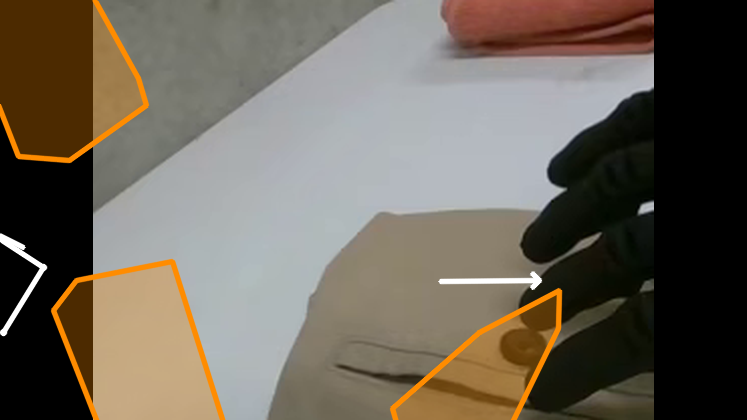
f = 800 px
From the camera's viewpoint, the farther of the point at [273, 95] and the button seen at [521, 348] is the point at [273, 95].
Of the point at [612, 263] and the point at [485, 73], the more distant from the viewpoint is the point at [485, 73].
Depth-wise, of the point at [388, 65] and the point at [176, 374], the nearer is the point at [176, 374].
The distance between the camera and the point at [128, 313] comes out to 20.4 inches.
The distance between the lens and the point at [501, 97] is 22.9 inches.
